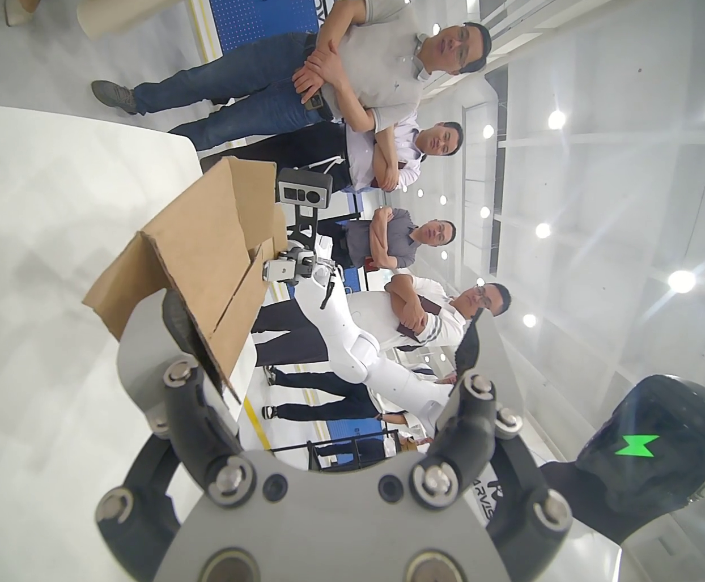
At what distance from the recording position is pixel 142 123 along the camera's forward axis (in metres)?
1.289

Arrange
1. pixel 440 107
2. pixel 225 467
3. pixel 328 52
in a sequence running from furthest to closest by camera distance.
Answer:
pixel 440 107 > pixel 328 52 > pixel 225 467

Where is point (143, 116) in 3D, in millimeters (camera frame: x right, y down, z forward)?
(-1087, -915, 1304)

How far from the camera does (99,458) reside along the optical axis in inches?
9.61

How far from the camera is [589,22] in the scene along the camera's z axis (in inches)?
88.60

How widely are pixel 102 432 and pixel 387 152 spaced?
52.68 inches

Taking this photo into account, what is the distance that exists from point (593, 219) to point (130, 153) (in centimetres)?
371.2

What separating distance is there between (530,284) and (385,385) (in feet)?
12.638

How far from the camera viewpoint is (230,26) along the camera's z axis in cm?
206.9

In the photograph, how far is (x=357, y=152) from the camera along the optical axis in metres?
1.287

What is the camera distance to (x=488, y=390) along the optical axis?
3.18 inches

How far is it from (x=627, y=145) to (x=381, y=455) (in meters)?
3.639

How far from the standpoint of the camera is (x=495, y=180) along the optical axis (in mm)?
4002

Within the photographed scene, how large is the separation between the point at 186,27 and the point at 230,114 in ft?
5.782

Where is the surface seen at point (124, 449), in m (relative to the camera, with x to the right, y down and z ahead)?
(-0.262, 0.182, 0.279)

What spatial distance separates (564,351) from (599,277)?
1034 mm

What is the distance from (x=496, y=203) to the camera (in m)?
4.085

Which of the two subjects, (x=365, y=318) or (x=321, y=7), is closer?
(x=365, y=318)

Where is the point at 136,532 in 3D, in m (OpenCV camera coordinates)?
(-0.047, 0.053, 0.051)

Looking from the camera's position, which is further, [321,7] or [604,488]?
[321,7]

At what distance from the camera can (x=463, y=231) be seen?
4836 millimetres

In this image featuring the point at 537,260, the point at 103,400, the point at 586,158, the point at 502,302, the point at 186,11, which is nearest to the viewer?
the point at 103,400

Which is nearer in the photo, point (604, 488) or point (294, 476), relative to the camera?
point (294, 476)
